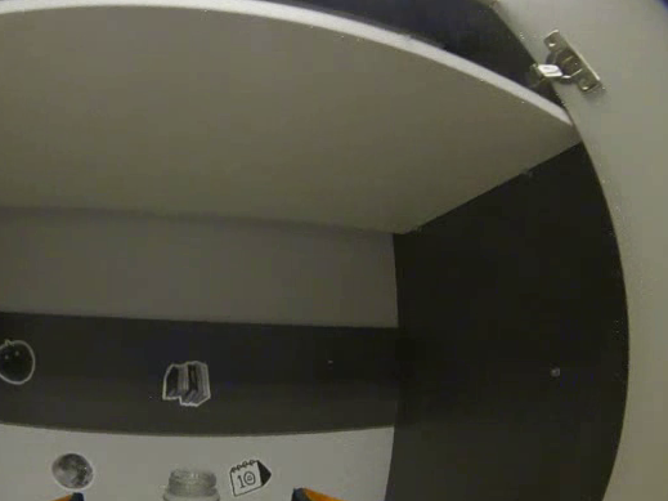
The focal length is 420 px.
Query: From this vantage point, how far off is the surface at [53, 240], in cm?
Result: 31
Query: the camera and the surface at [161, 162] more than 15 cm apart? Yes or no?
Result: yes
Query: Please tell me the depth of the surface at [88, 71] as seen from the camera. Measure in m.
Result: 0.16
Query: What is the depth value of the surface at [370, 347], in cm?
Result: 41
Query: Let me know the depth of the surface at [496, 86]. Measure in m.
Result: 0.21
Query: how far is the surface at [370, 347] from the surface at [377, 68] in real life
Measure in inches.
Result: 12
